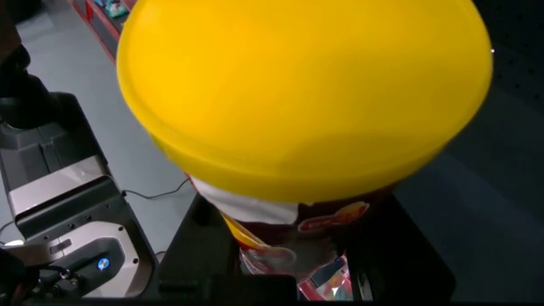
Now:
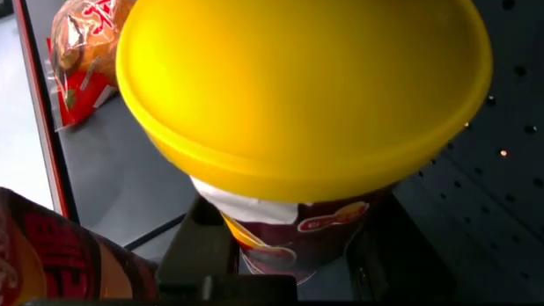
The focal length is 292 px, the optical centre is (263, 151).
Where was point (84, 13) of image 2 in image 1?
out of view
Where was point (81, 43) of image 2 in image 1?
out of view
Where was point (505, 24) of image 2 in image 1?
out of view
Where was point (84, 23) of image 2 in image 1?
out of view
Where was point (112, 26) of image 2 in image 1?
out of view
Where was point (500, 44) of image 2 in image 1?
out of view
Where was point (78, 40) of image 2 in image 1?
out of view
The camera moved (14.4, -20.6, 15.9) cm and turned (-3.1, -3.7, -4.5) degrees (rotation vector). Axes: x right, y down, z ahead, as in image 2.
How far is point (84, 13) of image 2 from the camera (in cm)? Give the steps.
In image 1: out of view, so can't triangulate
Depth by eye ~ 29.6 cm
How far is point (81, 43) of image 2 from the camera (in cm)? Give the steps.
In image 1: out of view, so can't triangulate
Depth by eye ~ 30.0 cm
